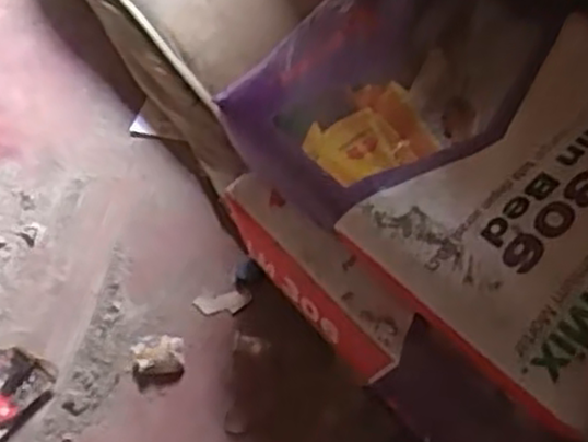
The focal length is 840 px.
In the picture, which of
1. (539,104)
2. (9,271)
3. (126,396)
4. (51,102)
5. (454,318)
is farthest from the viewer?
(51,102)

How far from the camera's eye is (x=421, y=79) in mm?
830

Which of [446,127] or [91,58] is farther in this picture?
[91,58]

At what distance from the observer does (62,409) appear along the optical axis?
0.964m

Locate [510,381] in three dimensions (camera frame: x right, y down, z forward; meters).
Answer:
(0.179, 0.132, 0.689)

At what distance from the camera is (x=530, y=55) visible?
0.812 m

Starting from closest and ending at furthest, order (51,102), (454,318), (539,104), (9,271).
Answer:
(454,318), (539,104), (9,271), (51,102)

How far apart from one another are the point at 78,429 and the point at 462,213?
0.504 m

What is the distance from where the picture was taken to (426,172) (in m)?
0.758

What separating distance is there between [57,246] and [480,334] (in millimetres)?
618

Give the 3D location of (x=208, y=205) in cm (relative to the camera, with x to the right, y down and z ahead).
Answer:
(-11.3, -2.2, 113.1)

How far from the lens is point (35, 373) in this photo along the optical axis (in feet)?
3.213

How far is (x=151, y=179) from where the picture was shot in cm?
116.0

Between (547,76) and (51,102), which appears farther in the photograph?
(51,102)

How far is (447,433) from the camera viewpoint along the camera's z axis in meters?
0.843

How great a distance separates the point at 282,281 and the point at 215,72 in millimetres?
346

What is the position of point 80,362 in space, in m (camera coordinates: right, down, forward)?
(-0.244, 0.162, 0.994)

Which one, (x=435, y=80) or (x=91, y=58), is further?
(x=91, y=58)

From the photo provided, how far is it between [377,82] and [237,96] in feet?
0.525

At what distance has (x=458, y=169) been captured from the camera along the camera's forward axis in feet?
2.464

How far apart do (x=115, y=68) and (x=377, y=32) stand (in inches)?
20.61

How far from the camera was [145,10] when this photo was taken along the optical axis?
1209 mm

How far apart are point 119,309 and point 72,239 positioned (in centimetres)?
13.2
